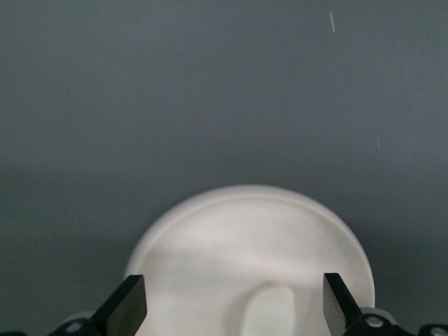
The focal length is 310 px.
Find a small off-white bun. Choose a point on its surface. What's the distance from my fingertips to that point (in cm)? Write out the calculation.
Where the fingertips would meet: at (235, 294), depth ≈ 16.4 cm
Small off-white bun: at (268, 326), depth ≈ 27.2 cm
Ahead = object depth − fingertip depth = 27.2 − 16.4 = 10.8 cm
Right of the fingertips ≈ 2.3 cm
Down from the fingertips ≈ 7.0 cm
Distance = √(ahead² + right² + down²) = √(10.8² + 2.3² + 7.0²) = 13.1 cm
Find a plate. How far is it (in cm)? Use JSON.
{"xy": [206, 238], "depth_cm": 25.3}
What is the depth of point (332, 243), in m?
0.252
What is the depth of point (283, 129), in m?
0.246
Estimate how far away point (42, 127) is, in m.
0.240
